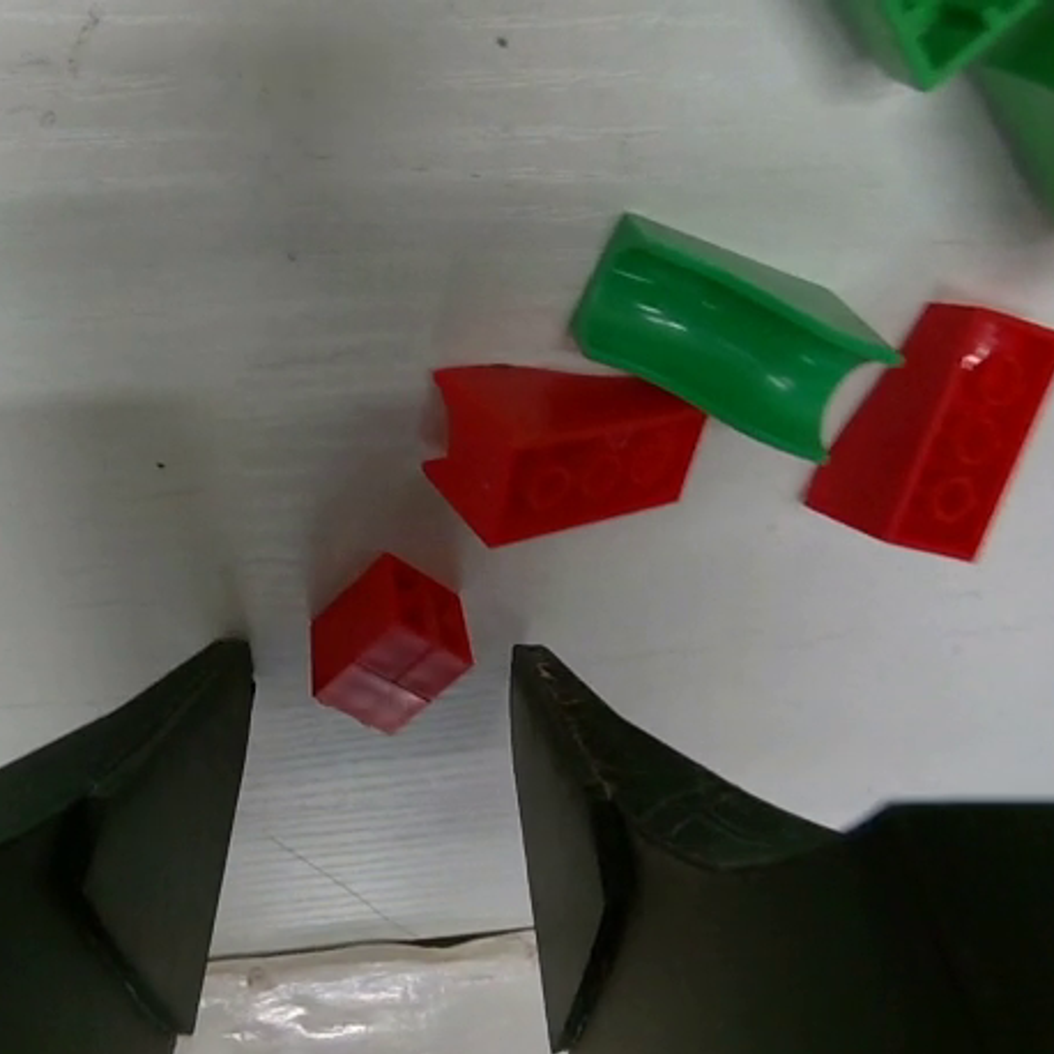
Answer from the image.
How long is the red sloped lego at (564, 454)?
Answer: 1.3 in
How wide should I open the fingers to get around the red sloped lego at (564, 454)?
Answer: 0.8 in
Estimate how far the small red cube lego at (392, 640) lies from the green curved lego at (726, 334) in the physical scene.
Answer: 2.4 in
